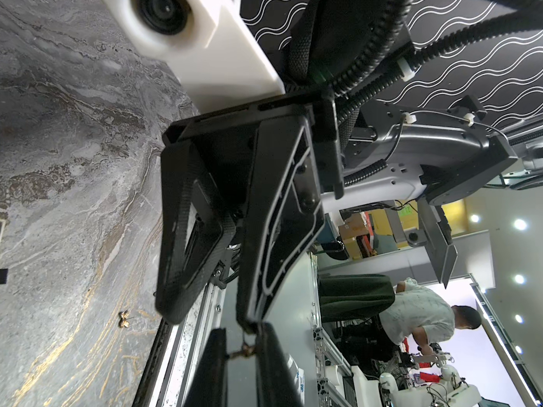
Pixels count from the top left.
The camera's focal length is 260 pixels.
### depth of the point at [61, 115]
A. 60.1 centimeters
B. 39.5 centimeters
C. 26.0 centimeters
C.

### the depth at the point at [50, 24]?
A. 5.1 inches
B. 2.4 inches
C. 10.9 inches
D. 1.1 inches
C.

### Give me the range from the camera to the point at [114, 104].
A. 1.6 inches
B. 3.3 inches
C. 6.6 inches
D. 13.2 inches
D.

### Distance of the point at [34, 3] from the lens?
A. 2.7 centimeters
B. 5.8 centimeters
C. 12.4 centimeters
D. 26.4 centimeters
D.

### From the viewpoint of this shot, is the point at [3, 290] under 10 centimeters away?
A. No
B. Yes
A.

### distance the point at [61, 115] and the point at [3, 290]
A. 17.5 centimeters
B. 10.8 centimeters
A.

